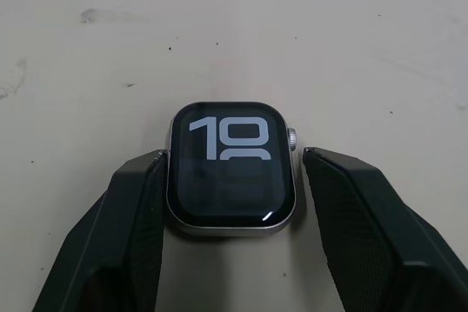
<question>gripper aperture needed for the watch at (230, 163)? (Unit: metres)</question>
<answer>0.033 metres</answer>
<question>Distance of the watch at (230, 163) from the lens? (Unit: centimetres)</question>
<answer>9.2 centimetres</answer>
